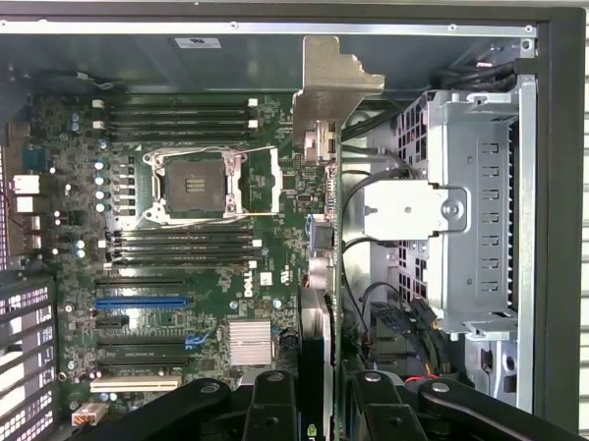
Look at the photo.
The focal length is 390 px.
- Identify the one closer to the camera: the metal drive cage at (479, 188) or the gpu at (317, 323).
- the gpu
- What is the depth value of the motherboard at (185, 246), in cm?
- ~38.7 centimetres
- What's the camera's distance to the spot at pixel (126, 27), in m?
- ~0.240 metres
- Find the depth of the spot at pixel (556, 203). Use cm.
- ~24.6 centimetres
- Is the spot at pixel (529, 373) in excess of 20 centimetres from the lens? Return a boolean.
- true
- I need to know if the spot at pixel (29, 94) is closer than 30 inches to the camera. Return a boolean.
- true
